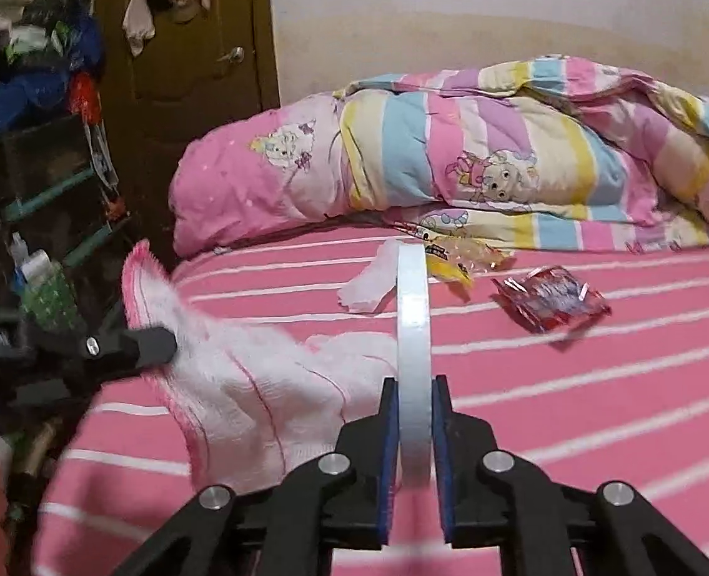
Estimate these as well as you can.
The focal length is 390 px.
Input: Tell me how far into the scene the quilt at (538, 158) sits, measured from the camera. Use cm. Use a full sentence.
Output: The z-distance from the camera to the quilt at (538, 158) is 51.2 centimetres.
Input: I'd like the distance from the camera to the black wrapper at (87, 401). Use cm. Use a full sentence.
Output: I can't see the black wrapper here.
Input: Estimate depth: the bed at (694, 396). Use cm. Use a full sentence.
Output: From the viewpoint of this photo, the bed at (694, 396) is 24.0 centimetres away.
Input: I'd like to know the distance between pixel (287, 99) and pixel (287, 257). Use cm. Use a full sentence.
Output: A straight line from pixel (287, 99) to pixel (287, 257) would be 125.8 centimetres long.
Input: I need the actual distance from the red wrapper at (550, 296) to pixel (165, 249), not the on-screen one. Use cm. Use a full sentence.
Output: The Euclidean distance from the red wrapper at (550, 296) to pixel (165, 249) measures 191.0 centimetres.
